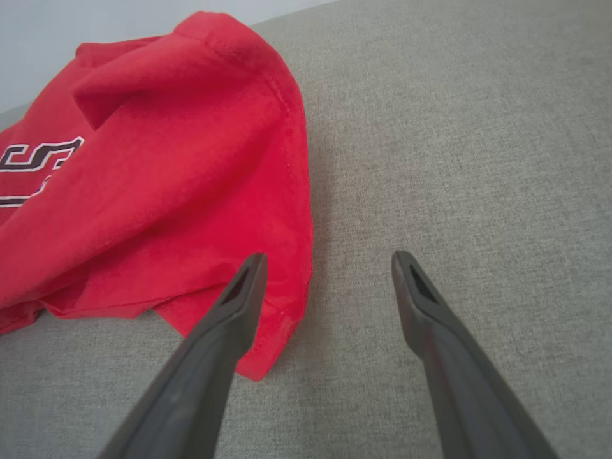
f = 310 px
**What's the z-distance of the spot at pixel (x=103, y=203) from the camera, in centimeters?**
Approximately 16.5 centimeters

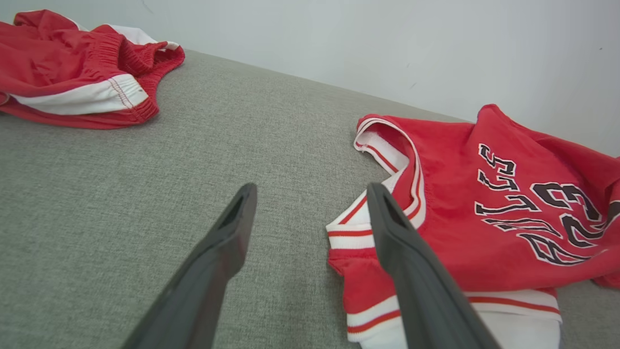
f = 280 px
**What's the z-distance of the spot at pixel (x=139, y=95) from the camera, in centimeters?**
Approximately 19.6 centimeters

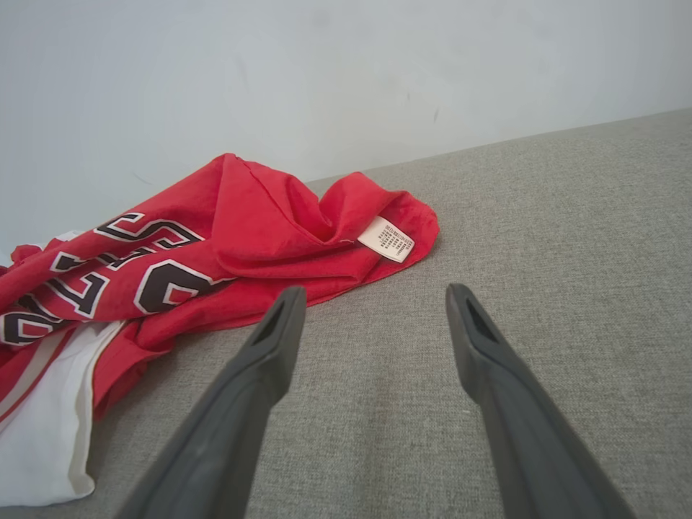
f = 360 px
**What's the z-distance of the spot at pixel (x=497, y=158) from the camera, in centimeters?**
Approximately 30.6 centimeters

